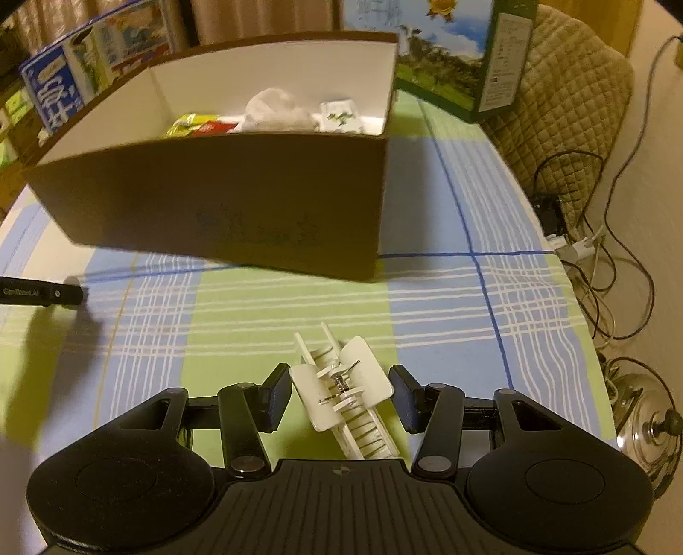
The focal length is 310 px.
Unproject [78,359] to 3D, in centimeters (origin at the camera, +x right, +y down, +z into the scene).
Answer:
(-22.6, 5.5, 20.2)

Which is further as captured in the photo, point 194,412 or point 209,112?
point 209,112

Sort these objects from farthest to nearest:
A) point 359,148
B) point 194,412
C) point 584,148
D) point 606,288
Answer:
point 606,288 → point 584,148 → point 359,148 → point 194,412

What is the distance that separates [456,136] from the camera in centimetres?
33.8

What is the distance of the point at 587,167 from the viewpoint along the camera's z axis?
542 mm

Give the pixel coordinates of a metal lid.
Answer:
(644, 427)

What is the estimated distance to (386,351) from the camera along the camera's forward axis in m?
0.21

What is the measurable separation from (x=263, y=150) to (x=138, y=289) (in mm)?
179

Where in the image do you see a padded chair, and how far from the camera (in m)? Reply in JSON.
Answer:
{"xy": [567, 85], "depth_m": 0.410}

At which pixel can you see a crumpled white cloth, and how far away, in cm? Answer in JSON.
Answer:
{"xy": [277, 111], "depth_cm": 27.1}

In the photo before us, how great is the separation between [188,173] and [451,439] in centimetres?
18.5

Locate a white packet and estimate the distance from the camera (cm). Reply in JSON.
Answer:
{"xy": [341, 115], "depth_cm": 31.0}

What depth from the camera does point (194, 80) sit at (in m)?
0.32

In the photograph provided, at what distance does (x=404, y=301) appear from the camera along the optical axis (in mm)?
225

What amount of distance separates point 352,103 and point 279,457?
0.36 meters

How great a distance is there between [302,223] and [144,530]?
0.580 feet

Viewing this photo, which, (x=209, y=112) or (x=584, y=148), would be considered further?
(x=584, y=148)

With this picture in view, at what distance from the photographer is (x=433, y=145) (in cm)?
32.6

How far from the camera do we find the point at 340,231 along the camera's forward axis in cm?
19.0

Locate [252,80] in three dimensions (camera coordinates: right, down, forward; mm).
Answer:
(-111, -270, 323)

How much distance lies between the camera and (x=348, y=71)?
301 mm

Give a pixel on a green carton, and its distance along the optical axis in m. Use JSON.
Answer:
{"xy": [452, 55], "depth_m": 0.298}
